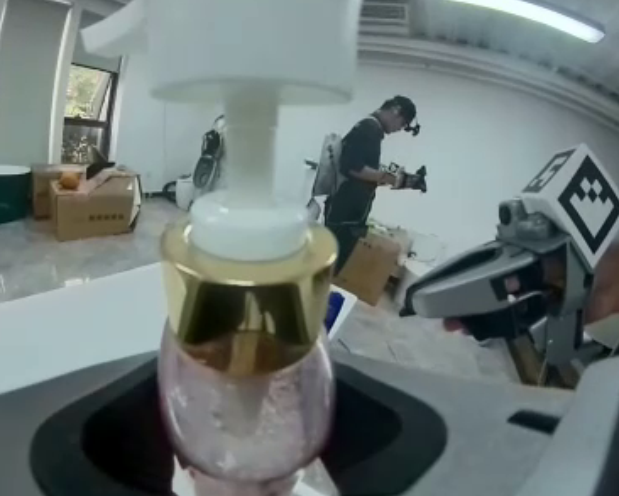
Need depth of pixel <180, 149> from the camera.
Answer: 3.86 m
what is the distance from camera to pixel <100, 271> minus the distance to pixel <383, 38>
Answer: -0.73 m
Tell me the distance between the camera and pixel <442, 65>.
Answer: 2.47 m
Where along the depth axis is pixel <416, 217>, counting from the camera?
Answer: 3.09 m
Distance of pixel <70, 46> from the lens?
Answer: 1.66 m
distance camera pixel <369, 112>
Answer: 3.01 m
